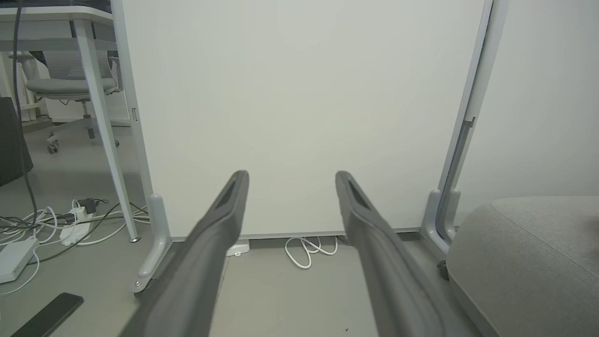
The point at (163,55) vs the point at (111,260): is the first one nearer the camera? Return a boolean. True
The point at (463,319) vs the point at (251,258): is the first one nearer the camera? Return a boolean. True
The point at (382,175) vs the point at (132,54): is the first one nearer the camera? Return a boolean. False
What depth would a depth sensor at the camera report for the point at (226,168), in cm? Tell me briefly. Somewhere near 71.4 centimetres.
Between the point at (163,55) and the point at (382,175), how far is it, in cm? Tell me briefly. ~74.5 centimetres
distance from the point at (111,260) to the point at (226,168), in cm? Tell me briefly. 54.7 centimetres or so.
